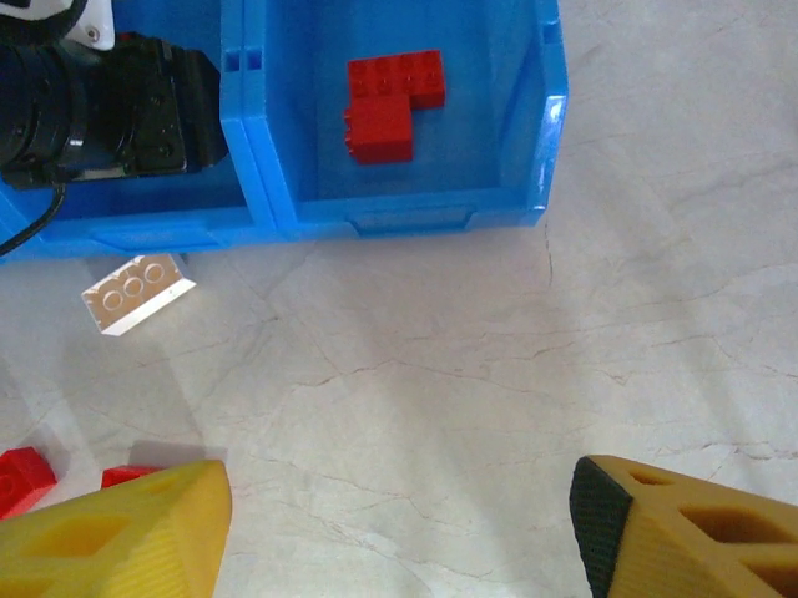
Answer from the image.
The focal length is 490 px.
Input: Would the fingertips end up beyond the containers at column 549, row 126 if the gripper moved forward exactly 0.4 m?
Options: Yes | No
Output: Yes
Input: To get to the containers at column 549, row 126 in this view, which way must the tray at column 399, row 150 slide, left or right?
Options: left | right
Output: right
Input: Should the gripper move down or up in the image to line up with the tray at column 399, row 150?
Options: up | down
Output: up
